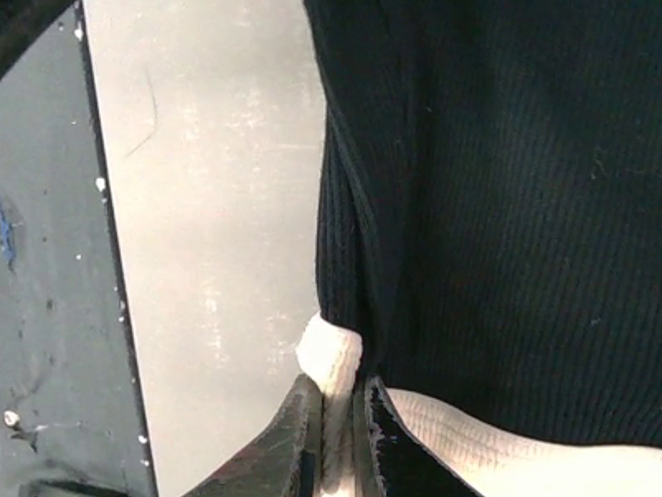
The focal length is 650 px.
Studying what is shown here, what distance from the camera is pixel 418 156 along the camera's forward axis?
14.8 centimetres

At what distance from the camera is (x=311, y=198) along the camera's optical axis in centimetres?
20.1

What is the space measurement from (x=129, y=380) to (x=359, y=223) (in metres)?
0.161

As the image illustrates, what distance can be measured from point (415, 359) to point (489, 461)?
0.029 m

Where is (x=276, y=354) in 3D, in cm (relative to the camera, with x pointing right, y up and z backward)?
(-1.8, -3.6, -21.7)

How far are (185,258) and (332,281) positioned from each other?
114 mm

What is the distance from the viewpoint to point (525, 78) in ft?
0.472

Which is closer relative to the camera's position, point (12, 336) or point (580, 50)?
point (580, 50)

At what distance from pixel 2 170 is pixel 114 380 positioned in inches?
3.86

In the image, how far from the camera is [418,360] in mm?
148

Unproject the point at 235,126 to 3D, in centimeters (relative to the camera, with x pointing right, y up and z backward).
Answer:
(-3.0, 3.9, -21.2)

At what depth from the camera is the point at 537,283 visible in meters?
0.140

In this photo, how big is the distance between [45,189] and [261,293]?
0.355 ft

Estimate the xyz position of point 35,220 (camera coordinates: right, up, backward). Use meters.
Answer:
(-0.120, 0.011, -0.269)

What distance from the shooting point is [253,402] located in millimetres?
226

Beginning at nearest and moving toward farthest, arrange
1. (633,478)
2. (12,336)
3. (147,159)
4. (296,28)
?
(633,478)
(296,28)
(147,159)
(12,336)

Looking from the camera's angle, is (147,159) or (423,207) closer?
(423,207)

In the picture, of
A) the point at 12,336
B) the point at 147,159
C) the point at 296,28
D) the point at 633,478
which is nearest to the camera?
the point at 633,478

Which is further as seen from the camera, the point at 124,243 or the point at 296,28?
the point at 124,243

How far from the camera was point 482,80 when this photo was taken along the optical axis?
0.148 metres

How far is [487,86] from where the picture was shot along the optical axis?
148 millimetres

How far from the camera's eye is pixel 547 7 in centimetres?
14.4

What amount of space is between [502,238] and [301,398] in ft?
0.190
